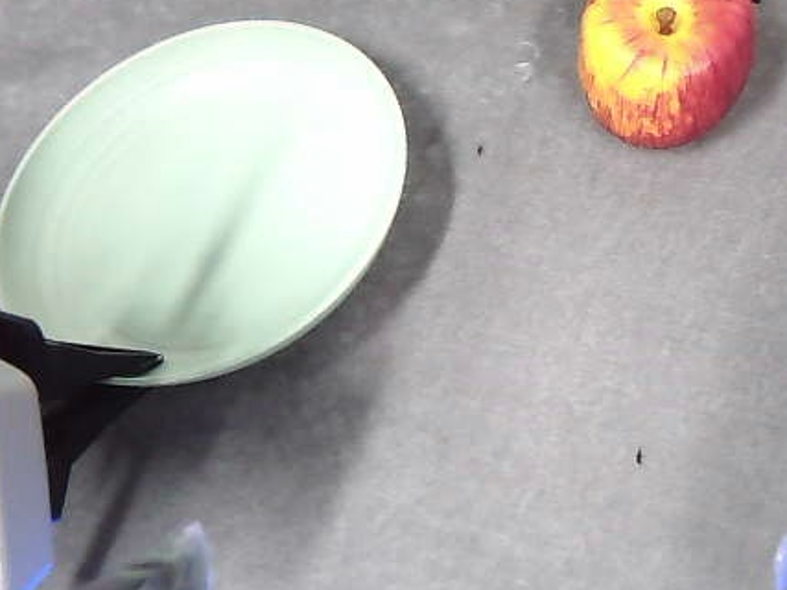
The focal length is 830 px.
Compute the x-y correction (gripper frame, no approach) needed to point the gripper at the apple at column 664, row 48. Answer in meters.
right 0.06 meters / up 0.08 meters
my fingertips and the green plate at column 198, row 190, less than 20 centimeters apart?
no
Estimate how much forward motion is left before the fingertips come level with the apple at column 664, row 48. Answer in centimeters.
23 centimeters
